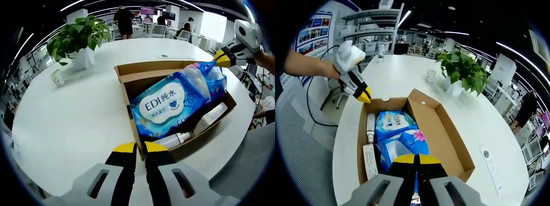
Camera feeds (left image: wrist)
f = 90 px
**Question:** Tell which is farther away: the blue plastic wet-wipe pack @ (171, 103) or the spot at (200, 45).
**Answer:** the spot at (200, 45)

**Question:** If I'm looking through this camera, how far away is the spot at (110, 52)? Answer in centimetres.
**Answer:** 55.7 centimetres

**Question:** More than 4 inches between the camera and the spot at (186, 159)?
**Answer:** yes

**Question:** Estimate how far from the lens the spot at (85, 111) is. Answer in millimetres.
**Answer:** 251 millimetres

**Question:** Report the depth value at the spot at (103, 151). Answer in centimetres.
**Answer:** 18.1 centimetres

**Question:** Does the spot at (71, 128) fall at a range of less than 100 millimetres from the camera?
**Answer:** no

